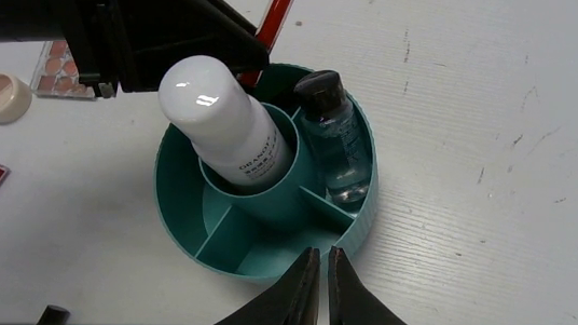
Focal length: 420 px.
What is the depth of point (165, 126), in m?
0.400
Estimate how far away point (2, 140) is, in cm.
42.0
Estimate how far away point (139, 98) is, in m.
0.412
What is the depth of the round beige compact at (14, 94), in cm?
42.0
